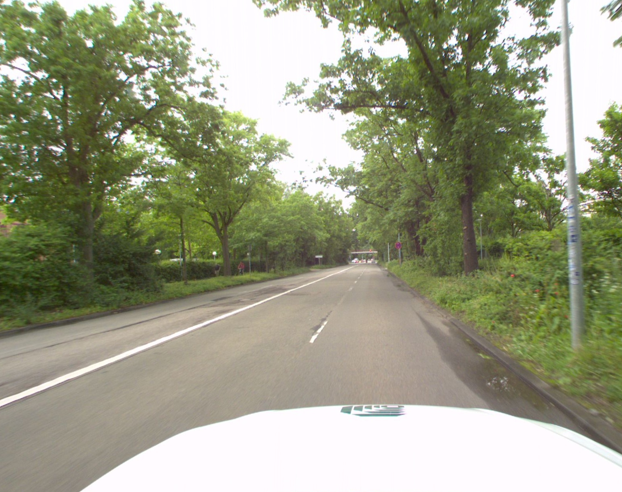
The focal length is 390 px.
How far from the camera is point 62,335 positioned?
10.6 m

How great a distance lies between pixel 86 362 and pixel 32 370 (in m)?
0.68

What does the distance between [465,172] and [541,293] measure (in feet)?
18.7

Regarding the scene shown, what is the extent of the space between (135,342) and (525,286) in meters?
7.45

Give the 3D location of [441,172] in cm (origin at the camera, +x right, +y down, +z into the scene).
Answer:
(427, -235, 1211)

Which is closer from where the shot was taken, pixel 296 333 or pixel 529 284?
pixel 529 284

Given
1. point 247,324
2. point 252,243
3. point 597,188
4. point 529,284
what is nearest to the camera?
point 529,284

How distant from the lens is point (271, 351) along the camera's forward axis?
6.70 m

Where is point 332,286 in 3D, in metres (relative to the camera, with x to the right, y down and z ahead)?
(1.40, 2.28, 22.10)

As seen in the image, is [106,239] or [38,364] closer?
[38,364]

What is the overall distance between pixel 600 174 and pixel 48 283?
2363 cm

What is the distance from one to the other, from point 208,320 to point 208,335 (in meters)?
2.17

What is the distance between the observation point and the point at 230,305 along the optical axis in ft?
47.9

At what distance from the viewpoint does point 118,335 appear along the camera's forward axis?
31.5 feet

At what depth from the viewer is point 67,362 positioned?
685cm

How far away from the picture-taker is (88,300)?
16612 mm

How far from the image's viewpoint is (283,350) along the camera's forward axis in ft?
22.1

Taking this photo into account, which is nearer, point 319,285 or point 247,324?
point 247,324

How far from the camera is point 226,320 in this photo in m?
10.5

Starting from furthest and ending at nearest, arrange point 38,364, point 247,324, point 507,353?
point 247,324, point 38,364, point 507,353

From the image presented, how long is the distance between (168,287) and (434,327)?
19.5 m

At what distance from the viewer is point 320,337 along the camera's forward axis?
7.64 meters

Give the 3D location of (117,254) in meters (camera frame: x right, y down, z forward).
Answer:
(-8.30, 0.41, 18.66)
